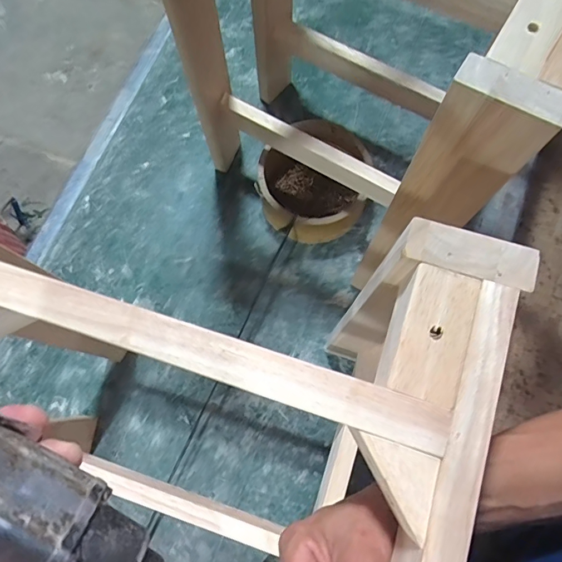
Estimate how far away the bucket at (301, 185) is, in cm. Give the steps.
Edge pixels: (314, 118), (314, 244)
Actual size ≈ 25.0 cm
Apparent size = 244 - 118 = 126 px
Focal length ≈ 430 px
Depth = focal length · actual size / apparent size = 430 · 25.0 / 126 = 85.3 cm
